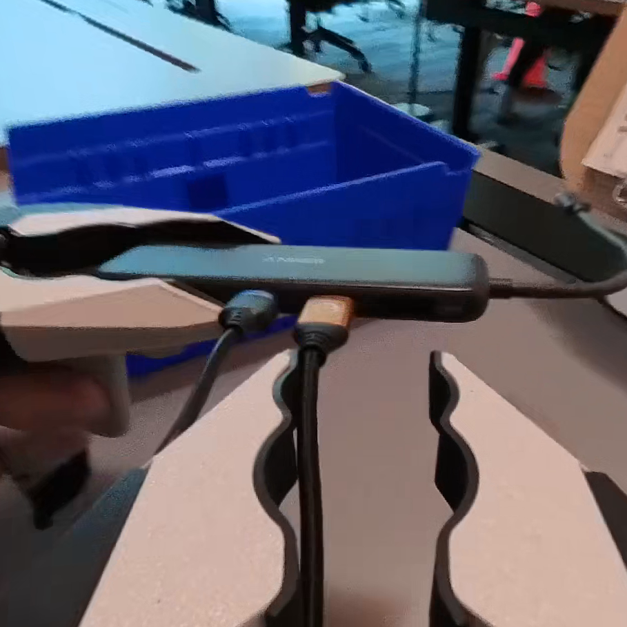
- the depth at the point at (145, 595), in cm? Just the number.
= 6.9
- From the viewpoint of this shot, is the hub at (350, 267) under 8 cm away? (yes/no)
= No.
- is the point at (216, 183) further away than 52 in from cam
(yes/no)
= No.
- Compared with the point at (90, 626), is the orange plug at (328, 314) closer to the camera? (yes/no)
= No.
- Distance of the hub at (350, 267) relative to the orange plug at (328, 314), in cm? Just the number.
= 2.4
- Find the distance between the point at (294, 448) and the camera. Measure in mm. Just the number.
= 108
